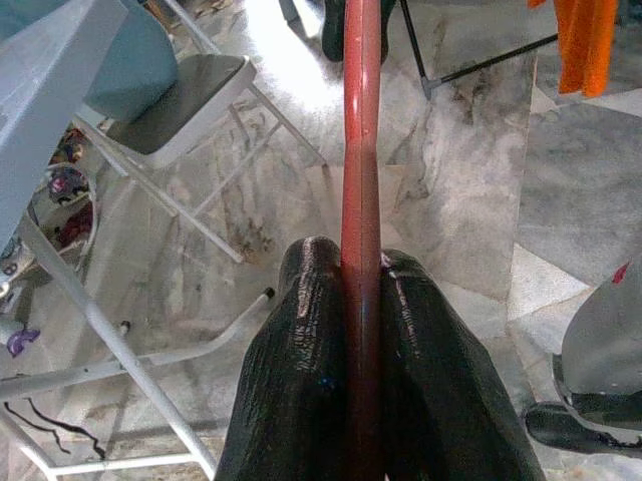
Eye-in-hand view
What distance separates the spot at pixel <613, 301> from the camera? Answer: about 30.5 centimetres
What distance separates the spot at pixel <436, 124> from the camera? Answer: about 125.7 centimetres
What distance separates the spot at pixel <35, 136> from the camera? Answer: about 40.5 centimetres
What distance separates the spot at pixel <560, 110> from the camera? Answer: about 112.1 centimetres
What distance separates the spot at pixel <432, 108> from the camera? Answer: about 130.3 centimetres
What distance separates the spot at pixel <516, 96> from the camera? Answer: about 120.9 centimetres
